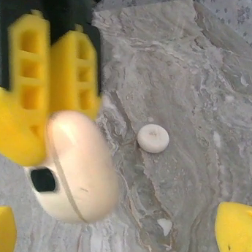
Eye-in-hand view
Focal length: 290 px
The side of the gripper that the small flat round cream disc seen at (154, 137) is on is the right.
Depth-wise, along the approach, the small flat round cream disc seen at (154, 137) lies in front of the fingers by 31 centimeters.
